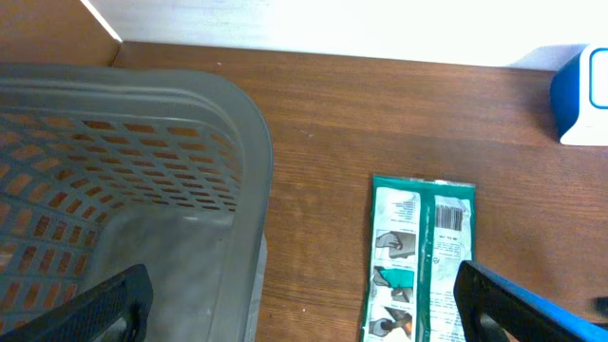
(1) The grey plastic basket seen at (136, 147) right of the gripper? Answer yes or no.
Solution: No.
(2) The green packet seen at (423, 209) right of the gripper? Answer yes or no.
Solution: Yes.
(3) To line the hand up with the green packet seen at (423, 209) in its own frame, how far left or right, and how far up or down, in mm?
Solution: 162mm to the right / 161mm down.
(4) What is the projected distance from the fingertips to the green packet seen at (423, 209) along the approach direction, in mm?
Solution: 288mm.
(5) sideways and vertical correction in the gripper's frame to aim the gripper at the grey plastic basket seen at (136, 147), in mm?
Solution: 146mm to the left / 26mm down.
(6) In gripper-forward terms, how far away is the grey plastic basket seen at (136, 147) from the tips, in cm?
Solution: 17.8cm.
